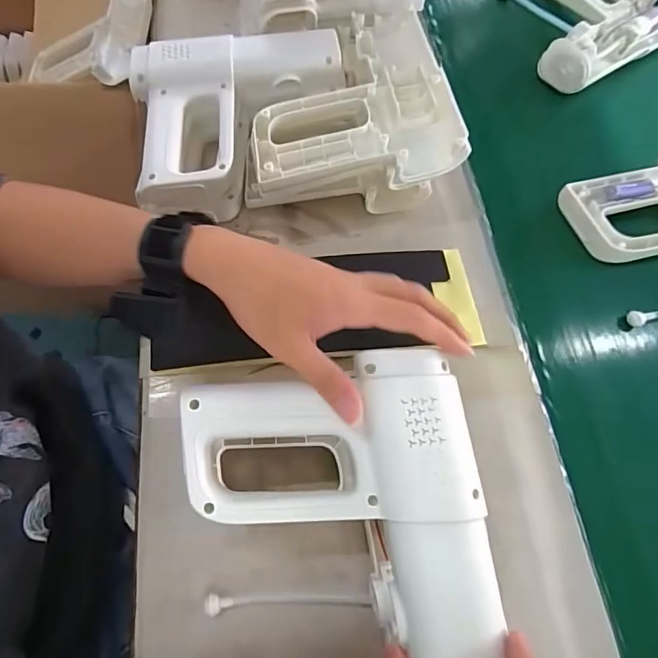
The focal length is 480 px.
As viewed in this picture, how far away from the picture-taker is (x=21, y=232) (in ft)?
1.079

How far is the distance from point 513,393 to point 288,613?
25.3 centimetres

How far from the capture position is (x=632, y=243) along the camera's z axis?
49.8 cm

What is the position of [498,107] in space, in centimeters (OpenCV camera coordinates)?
(23.2, -31.7, 69.1)

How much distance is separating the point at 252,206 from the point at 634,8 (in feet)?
1.787

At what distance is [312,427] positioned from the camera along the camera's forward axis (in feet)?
1.035

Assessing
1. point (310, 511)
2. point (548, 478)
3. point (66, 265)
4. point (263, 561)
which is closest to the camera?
point (310, 511)

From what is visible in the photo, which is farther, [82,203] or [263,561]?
[263,561]

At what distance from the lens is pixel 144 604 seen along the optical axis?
1.192ft

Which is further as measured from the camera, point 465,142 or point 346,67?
point 346,67

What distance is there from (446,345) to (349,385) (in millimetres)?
70

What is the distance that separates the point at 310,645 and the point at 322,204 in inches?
14.75

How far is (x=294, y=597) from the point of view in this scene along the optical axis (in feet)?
1.202

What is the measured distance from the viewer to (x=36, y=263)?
1.111 ft

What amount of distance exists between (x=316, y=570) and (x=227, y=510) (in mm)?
125

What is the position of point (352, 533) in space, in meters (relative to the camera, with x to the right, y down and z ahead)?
(0.013, 0.156, 0.396)

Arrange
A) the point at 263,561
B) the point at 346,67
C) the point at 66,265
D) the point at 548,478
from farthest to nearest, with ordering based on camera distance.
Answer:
the point at 346,67 > the point at 548,478 > the point at 263,561 > the point at 66,265

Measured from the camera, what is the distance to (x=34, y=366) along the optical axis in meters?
0.433

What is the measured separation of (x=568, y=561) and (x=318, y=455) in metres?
0.195

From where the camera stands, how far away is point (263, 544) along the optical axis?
1.290ft

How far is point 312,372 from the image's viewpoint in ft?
1.005

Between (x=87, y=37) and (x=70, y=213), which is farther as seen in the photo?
(x=87, y=37)

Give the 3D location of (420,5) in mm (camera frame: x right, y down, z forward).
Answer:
(95, -351, 505)
